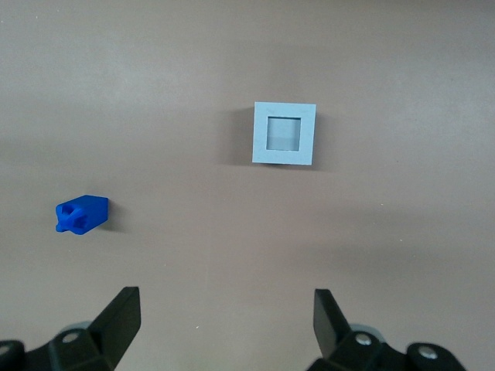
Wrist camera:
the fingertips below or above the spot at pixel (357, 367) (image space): Above
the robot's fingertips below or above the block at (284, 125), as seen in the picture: Below
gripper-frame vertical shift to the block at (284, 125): 4.2 inches up
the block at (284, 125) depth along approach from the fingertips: 12.5 inches
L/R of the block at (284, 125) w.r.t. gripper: Right
